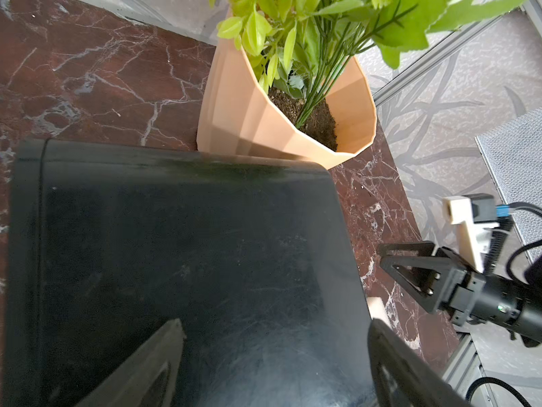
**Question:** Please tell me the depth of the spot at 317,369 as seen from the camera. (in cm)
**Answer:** 13.3

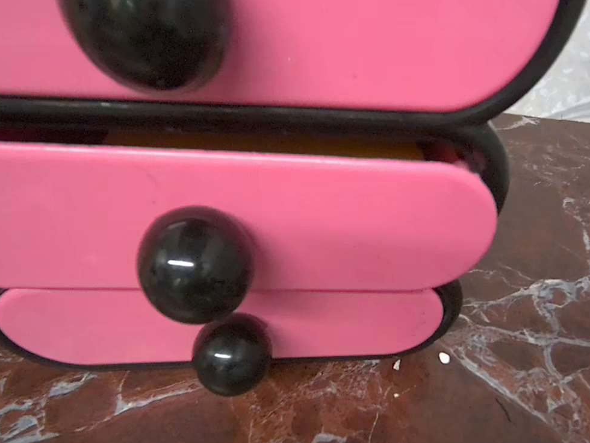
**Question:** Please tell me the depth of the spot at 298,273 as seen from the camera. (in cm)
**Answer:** 13.8

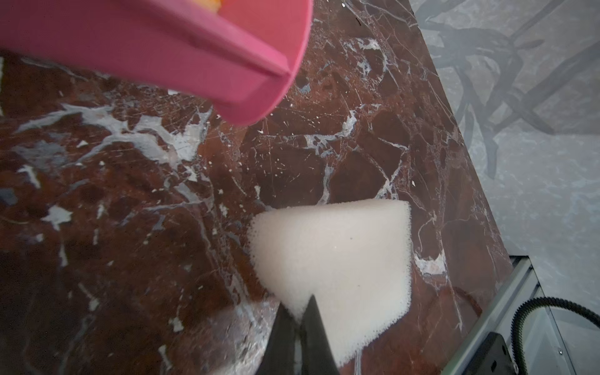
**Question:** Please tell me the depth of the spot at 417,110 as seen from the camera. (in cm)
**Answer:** 32.4

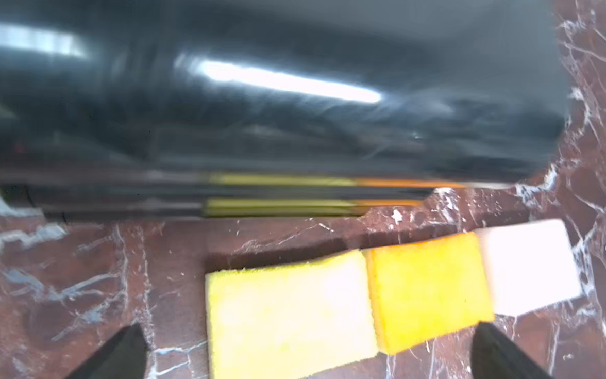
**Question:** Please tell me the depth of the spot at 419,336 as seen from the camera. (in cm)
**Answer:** 27.8

